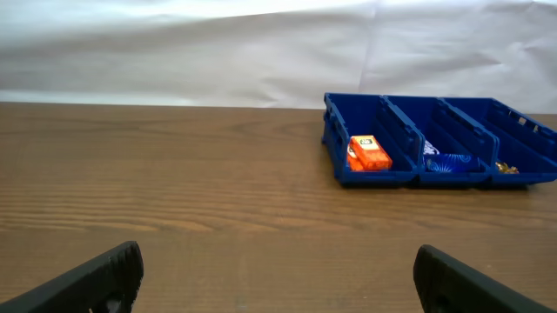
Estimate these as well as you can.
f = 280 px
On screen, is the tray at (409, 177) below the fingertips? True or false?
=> false
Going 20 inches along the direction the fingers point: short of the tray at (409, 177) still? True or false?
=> false
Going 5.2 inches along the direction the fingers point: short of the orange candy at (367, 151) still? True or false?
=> true
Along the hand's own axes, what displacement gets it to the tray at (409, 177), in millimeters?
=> right by 163 millimeters, then down by 115 millimeters, then forward by 258 millimeters
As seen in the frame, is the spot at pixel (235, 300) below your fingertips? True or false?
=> true
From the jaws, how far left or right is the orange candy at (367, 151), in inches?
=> right by 4.4 inches
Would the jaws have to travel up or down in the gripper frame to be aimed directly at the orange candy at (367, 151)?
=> down
